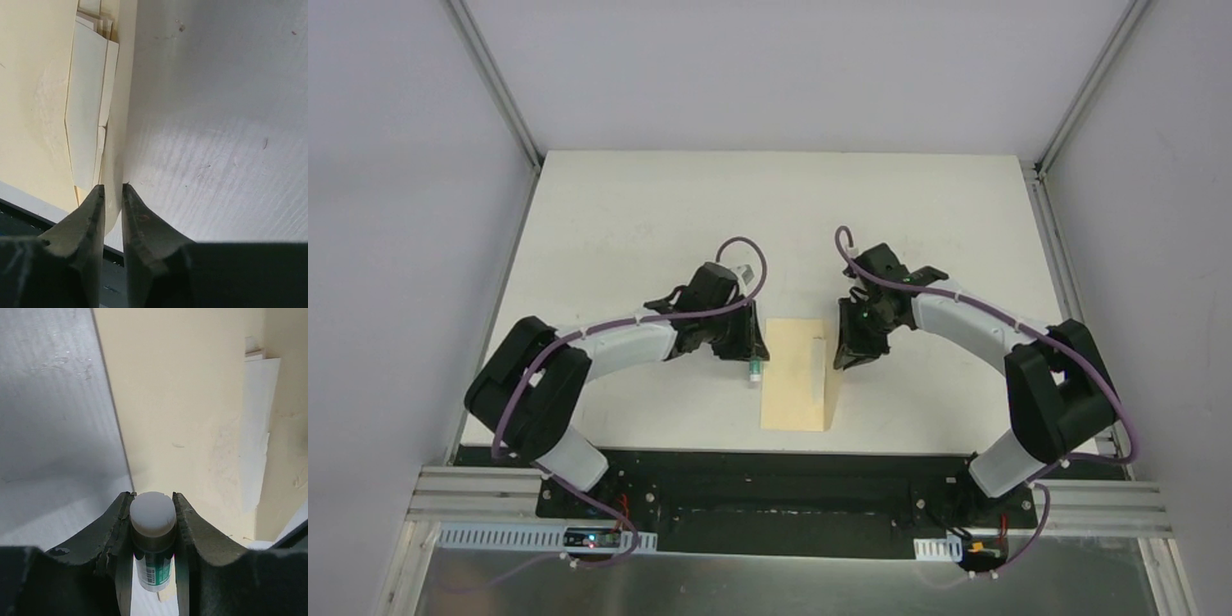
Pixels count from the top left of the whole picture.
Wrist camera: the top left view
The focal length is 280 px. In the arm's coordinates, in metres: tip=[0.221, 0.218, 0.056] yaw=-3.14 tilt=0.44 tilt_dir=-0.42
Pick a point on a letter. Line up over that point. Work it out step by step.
Letter: at (86, 97)
Going straight down, the gripper lands at: (139, 144)
Offset right in the image ≈ -0.030 m
Offset up in the image ≈ 0.033 m
Image right, in the arm's axes = (cos(yaw), sin(yaw)) = (cos(-3.14), sin(-3.14)) = (-1.000, -0.002)
Image up, in the arm's axes = (-sin(yaw), cos(yaw)) = (0.002, -1.000)
Move = offset right × image right + offset up × image up = -0.030 × (-1.000, -0.002) + 0.033 × (0.002, -1.000) = (0.030, -0.033) m
Target = tip + move = (0.221, 0.218) + (0.030, -0.033) = (0.251, 0.185) m
Distance to move = √(0.030² + (-0.033)²) = 0.045 m
Already lined up (within 0.02 m)? 0.045 ≥ 0.02, so no
